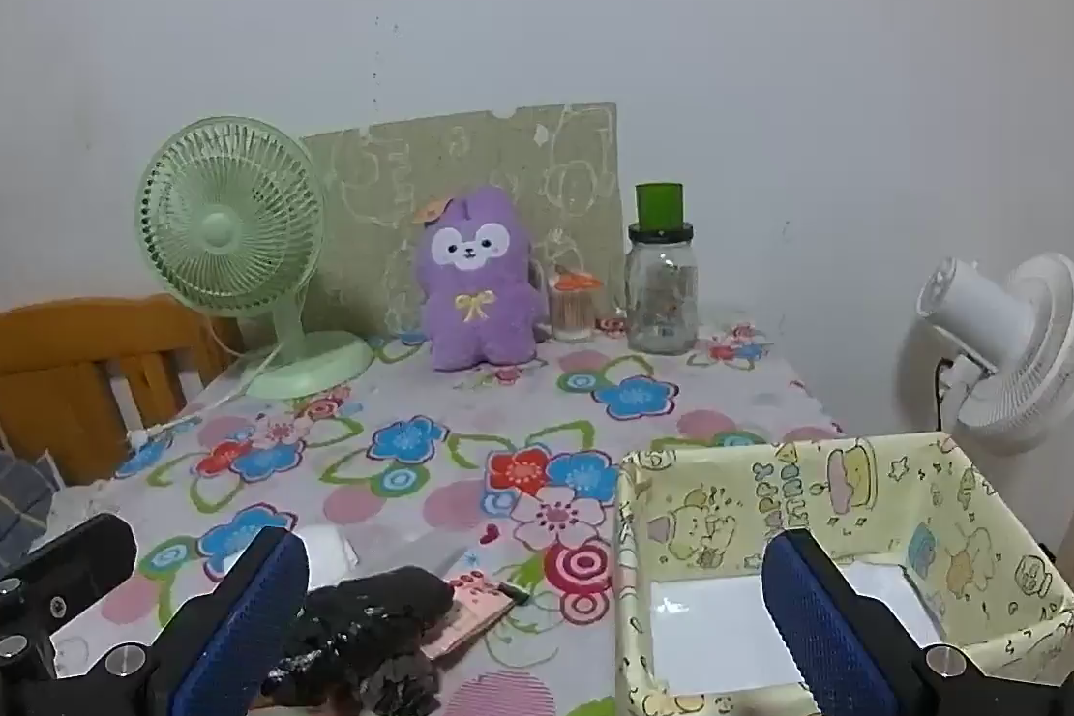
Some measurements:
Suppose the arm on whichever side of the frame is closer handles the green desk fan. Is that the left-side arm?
Yes.
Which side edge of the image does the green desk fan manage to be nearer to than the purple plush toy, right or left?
Left.
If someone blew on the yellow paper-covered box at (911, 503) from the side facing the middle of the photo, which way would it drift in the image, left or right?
Right.
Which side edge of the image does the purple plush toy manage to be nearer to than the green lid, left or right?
Left.
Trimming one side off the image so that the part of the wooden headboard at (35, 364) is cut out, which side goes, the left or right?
Left.
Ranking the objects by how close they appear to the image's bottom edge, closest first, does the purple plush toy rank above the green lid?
Yes.
